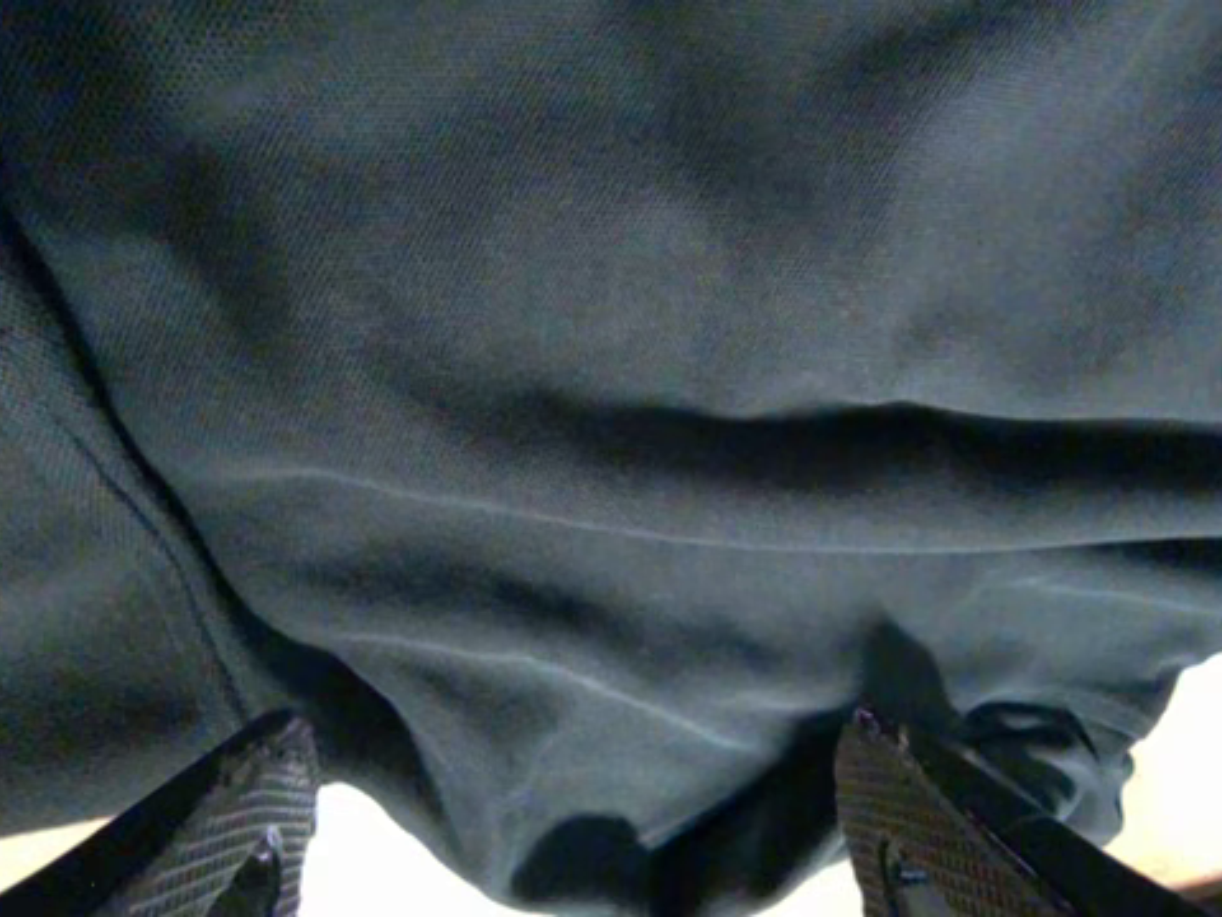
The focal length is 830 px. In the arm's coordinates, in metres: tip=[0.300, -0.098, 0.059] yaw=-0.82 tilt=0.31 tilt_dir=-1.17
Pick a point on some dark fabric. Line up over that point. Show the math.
Dark fabric: pixel (563, 385)
Spot straight below the gripper: (473, 468)
Error right in the image ≈ 0.019 m
Error up in the image ≈ 0.011 m
Image right, in the arm's axes = (cos(yaw), sin(yaw)) = (cos(-0.82), sin(-0.82)) = (0.682, -0.731)
Image up, in the arm's axes = (-sin(yaw), cos(yaw)) = (0.731, 0.682)
Move = error right * image right + error up * image up = 0.019 * (0.682, -0.731) + 0.011 * (0.731, 0.682) = (0.021, -0.006) m
Goal = tip + move = (0.300, -0.098) + (0.021, -0.006) = (0.321, -0.104) m
Distance to move = sqrt(0.021^2 + (-0.006)^2) = 0.022 m
Lined up before the move (within 0.02 m)? 0.022 >= 0.02, so no
